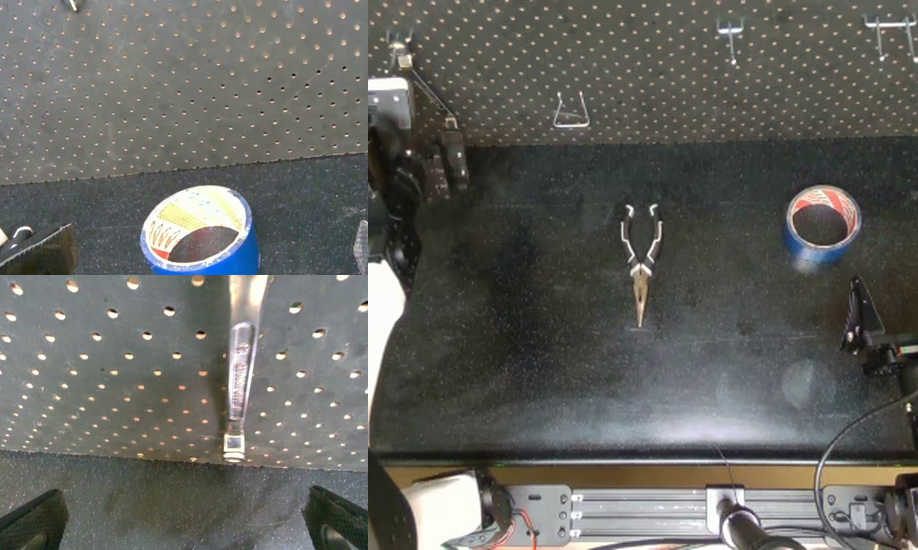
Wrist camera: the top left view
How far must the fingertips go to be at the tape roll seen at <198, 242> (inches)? 7.9 inches
